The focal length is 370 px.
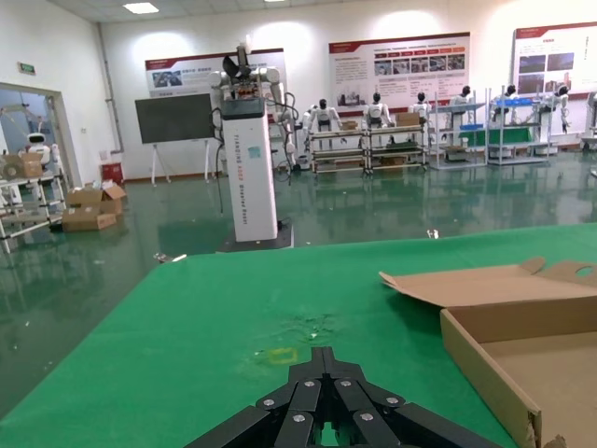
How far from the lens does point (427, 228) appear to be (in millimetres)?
3342

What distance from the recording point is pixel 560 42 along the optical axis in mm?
6103

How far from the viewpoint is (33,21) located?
17.532 ft

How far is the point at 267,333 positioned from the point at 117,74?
748.7cm

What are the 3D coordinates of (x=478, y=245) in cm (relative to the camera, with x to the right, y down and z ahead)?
(43.2, 5.6, 85.9)

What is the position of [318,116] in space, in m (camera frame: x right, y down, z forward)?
(0.369, -1.733, 5.989)

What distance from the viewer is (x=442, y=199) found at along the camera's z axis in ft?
13.703

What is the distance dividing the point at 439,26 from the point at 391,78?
115.9 cm

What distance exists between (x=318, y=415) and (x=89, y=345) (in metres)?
0.573

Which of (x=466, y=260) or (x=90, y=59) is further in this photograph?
(x=90, y=59)

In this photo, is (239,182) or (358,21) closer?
(239,182)

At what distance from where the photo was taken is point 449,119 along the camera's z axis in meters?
6.043

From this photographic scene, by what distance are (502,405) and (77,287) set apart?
3172mm

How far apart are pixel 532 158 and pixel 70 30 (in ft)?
25.574

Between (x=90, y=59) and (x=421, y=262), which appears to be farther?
(x=90, y=59)

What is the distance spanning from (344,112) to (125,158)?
424.1cm

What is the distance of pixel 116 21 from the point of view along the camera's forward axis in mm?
6443

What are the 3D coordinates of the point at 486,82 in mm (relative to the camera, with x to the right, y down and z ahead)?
(3362, -2463, 6401)

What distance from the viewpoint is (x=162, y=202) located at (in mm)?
5247

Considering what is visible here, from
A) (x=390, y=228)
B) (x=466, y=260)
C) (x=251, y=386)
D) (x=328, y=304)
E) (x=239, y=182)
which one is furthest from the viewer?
(x=390, y=228)

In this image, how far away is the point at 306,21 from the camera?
632.7cm

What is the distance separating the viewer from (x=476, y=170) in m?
5.434

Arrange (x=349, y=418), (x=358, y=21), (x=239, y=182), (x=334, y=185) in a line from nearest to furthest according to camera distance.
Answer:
(x=349, y=418)
(x=239, y=182)
(x=334, y=185)
(x=358, y=21)
